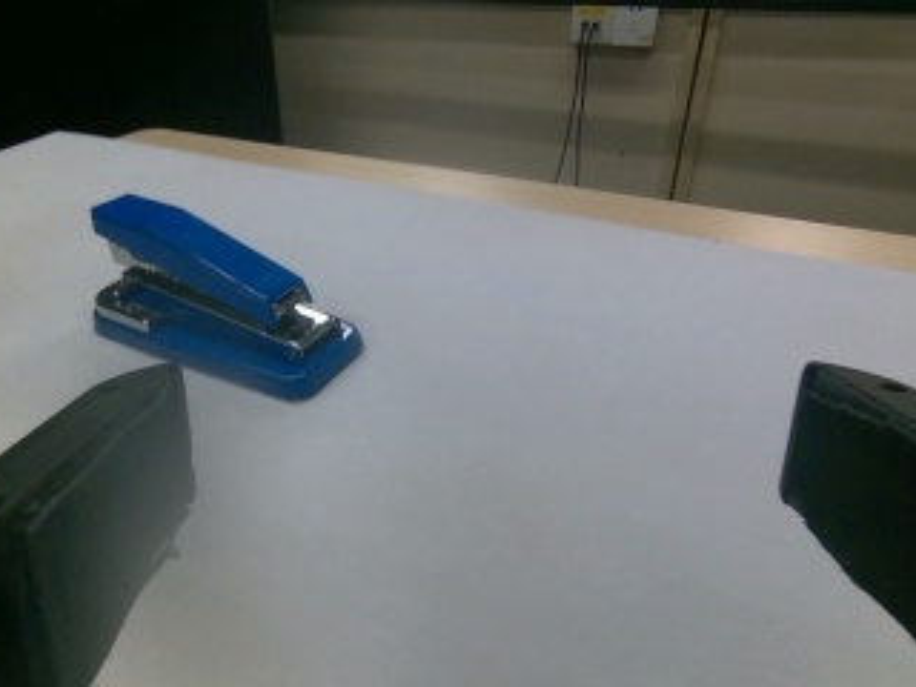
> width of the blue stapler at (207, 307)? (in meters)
0.055 meters
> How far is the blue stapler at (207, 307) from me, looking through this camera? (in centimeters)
27.0 centimeters
